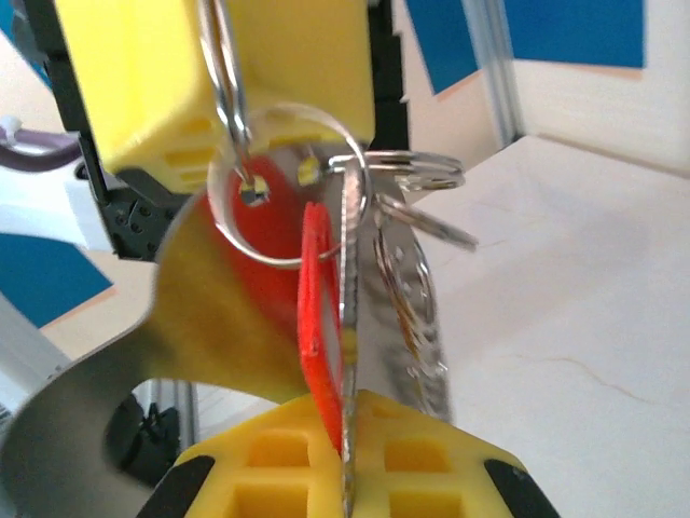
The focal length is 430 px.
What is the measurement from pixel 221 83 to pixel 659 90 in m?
0.653

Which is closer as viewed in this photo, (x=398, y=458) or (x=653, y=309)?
(x=398, y=458)

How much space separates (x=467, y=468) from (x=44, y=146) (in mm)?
266

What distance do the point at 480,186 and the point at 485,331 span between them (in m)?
0.315

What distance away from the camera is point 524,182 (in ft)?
2.197

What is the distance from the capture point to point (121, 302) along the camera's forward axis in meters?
0.722

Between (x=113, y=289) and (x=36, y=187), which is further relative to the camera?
(x=113, y=289)

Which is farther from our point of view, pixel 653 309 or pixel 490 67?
pixel 490 67

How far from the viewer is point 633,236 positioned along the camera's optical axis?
500 millimetres

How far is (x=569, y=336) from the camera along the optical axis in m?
0.438

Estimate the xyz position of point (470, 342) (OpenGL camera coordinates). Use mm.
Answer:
(146, -96, -485)

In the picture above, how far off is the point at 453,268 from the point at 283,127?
55.4 cm

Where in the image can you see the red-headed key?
(318, 313)

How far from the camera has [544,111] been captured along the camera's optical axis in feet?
2.395

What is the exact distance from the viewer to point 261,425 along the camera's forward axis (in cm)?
7.3

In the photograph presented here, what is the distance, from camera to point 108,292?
70.7 centimetres

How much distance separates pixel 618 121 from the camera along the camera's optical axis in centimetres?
60.1

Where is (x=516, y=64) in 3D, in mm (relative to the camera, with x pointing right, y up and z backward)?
(302, 337, -729)
